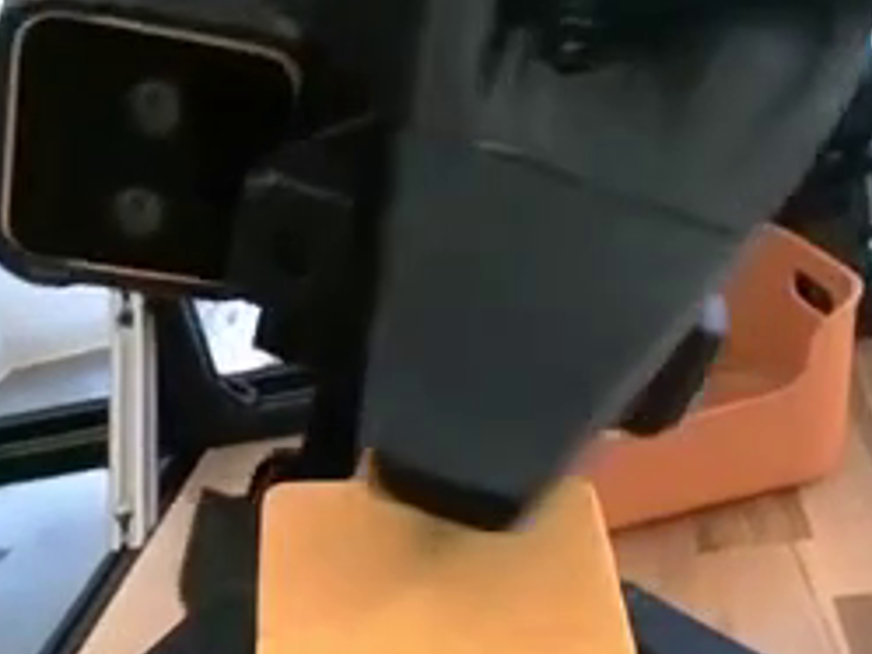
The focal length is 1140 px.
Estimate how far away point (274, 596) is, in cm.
9.0
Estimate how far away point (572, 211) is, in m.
0.095
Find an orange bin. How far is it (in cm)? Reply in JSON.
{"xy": [758, 438], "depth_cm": 45.3}
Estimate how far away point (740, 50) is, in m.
0.111
